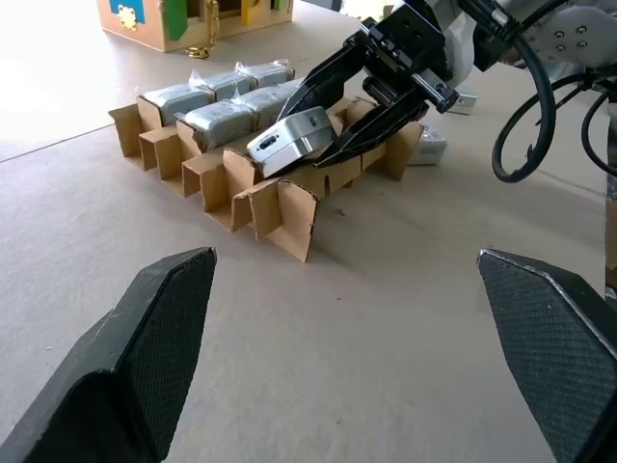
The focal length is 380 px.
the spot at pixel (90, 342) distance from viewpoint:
2.4 inches
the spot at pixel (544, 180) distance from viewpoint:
14.2 inches
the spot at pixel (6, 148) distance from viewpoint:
10.6 inches
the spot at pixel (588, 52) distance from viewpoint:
10.3 inches
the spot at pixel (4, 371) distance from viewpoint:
6.0 inches
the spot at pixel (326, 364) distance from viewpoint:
7.2 inches
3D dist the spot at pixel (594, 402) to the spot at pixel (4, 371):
7.7 inches
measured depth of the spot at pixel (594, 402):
2.4 inches
